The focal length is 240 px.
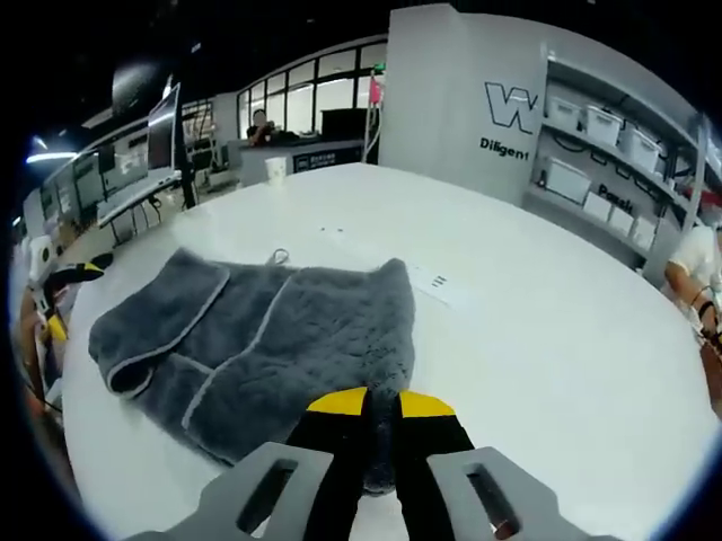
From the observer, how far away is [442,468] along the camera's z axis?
4.9 cm

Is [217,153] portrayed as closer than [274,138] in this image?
No

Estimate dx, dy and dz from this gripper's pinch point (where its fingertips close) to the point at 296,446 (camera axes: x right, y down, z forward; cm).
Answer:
(-3.6, -0.2, -6.8)

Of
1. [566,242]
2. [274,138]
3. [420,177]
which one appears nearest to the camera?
[566,242]

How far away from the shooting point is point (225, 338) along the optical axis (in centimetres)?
19.0

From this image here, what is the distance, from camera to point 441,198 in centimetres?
63.7

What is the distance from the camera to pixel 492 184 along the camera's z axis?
208.2 cm

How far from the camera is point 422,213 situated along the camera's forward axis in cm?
52.7

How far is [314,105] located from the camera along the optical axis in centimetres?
339.5

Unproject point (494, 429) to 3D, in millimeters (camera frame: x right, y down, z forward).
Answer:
(104, 129, 157)

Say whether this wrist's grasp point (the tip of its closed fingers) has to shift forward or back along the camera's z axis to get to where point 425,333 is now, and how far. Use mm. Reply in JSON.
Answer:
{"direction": "forward", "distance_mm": 119}

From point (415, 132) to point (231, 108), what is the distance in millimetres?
5427

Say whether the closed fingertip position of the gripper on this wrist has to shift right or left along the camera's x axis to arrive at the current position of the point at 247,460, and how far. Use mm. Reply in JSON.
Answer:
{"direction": "left", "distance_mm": 49}

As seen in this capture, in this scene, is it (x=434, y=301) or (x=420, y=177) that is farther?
(x=420, y=177)

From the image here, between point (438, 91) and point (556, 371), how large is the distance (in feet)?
8.735

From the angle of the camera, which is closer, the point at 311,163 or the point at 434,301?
the point at 434,301

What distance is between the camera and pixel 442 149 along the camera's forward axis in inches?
85.36

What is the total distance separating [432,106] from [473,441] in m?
2.697

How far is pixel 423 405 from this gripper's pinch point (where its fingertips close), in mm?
39

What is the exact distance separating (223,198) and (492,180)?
7.710 ft

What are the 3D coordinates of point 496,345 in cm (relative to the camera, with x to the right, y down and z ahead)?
(13.7, 7.2, 23.3)

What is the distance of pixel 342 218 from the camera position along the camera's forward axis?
47.5 centimetres

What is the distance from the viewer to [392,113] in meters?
2.134

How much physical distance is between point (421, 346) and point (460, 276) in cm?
14.8

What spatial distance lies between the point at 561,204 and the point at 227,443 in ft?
6.978

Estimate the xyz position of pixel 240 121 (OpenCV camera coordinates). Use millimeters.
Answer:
(-3486, -4202, 4505)

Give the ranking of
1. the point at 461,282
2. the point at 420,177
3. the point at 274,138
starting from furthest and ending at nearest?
the point at 274,138, the point at 420,177, the point at 461,282
